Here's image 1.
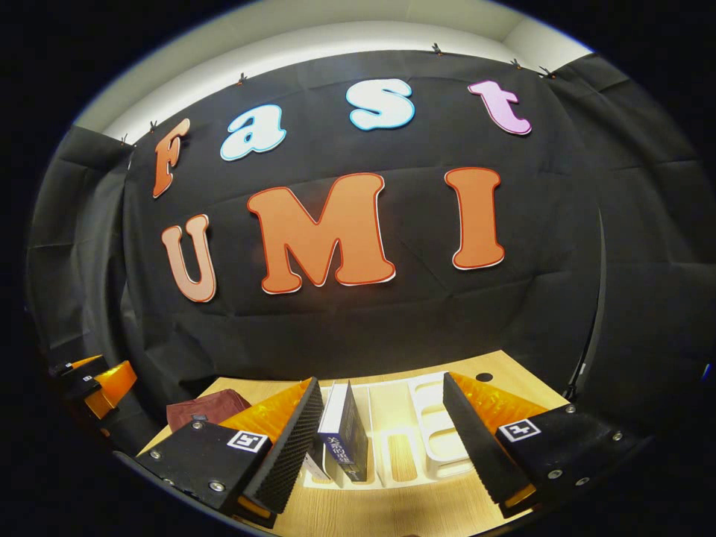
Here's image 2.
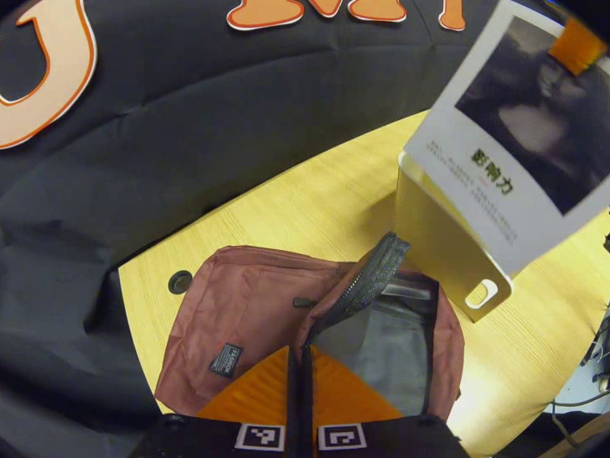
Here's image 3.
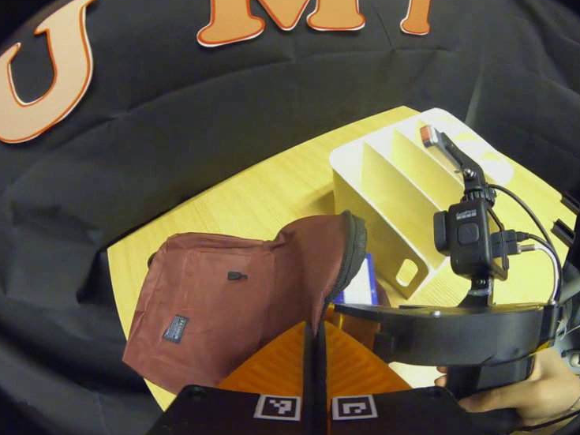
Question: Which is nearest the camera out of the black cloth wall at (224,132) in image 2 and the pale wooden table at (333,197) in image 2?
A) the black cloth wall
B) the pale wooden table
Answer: A

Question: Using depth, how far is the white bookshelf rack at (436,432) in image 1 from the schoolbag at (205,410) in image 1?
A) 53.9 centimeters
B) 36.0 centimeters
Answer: A

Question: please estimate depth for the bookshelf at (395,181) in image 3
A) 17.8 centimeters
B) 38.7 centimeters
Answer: B

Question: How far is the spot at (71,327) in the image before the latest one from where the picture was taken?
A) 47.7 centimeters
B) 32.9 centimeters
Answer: B

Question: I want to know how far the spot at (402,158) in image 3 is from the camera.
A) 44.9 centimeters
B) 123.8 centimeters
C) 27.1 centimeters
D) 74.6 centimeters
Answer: A

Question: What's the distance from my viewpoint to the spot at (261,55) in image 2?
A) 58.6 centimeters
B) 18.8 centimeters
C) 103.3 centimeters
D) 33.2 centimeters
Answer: D

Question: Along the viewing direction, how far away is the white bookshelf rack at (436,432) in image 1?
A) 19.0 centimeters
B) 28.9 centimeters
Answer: B

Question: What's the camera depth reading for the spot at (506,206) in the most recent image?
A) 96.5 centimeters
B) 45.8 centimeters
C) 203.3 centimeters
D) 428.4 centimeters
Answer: B

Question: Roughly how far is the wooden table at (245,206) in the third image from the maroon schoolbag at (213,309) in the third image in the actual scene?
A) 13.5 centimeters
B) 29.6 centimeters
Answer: B

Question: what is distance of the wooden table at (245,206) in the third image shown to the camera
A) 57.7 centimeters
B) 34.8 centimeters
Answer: A

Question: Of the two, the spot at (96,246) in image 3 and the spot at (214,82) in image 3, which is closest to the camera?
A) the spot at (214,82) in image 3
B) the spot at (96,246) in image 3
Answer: A

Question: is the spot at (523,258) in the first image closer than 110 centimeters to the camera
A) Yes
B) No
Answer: A

